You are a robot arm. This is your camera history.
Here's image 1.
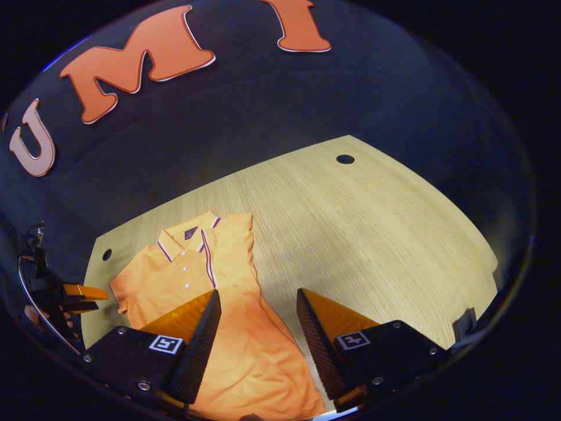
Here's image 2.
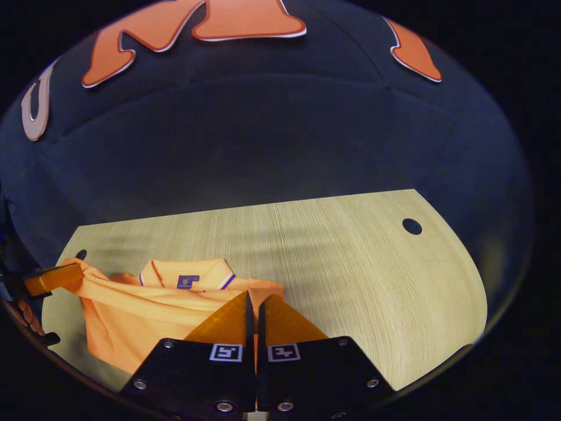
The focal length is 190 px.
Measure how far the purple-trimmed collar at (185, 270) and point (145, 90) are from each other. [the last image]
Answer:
0.330 m.
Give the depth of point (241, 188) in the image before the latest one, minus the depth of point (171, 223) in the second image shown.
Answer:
0.122 m.
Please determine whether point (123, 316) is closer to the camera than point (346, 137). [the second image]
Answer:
Yes.
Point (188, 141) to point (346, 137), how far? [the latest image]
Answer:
0.259 m.
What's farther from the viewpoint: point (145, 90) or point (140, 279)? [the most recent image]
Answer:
Point (140, 279).
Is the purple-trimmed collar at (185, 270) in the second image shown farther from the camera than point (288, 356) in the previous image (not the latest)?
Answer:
Yes.
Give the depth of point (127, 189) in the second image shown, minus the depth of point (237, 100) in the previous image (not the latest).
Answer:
-0.072 m.
